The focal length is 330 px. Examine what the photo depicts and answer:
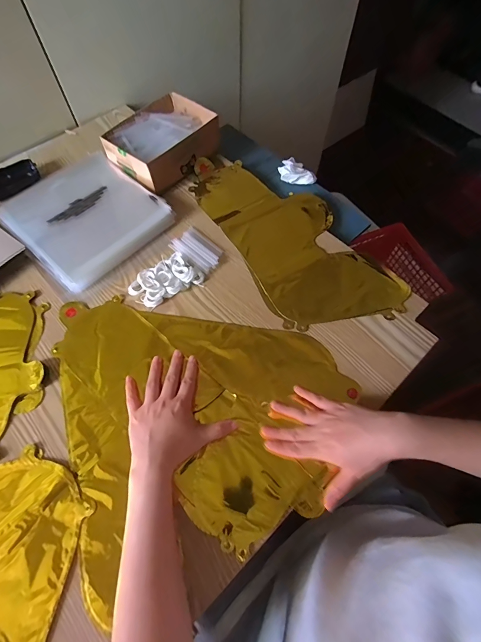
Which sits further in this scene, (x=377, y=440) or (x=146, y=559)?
(x=377, y=440)

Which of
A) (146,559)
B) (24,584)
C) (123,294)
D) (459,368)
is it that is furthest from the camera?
(459,368)

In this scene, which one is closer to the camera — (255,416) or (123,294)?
(255,416)

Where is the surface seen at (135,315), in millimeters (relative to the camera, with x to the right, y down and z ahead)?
(-159, -8, 506)

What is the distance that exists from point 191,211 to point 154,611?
553mm

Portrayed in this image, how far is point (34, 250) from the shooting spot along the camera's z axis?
0.539 metres

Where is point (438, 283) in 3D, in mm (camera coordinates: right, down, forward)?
(559, -106, 944)

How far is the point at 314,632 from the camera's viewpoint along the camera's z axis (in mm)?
266

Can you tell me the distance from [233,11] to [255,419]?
0.940 meters

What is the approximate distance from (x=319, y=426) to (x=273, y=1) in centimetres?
166.3

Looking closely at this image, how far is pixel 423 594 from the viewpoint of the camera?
0.231m

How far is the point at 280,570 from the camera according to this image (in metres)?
0.480

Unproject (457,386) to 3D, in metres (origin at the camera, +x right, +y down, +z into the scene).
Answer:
(0.507, 0.154, 0.782)

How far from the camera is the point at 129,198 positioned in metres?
0.598

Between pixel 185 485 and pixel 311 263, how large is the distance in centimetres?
37.8

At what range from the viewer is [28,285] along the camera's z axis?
53.4 cm

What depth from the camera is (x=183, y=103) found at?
0.666 meters

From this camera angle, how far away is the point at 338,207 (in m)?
0.638

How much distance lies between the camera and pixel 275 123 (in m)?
1.665

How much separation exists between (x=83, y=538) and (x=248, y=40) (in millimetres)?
1802

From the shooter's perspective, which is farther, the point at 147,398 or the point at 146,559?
the point at 147,398

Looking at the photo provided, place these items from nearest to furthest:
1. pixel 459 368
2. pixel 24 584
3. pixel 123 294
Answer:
pixel 24 584 → pixel 123 294 → pixel 459 368

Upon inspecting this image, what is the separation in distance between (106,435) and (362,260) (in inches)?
18.61
